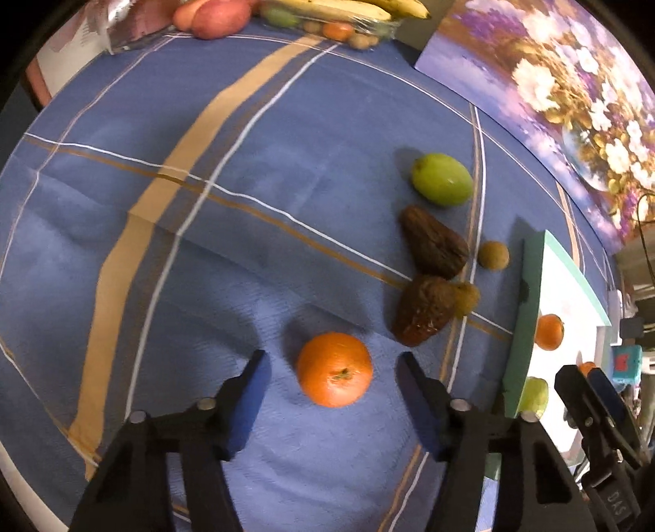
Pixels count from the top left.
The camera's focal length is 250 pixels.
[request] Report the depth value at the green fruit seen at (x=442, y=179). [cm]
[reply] Roughly 14.9 cm from the viewpoint.
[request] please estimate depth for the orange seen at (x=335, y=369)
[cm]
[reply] Somewhere near 11.0 cm.
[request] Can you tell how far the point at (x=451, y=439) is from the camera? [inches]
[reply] Around 2.4 in.
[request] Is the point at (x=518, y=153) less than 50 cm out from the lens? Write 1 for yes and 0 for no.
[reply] 1
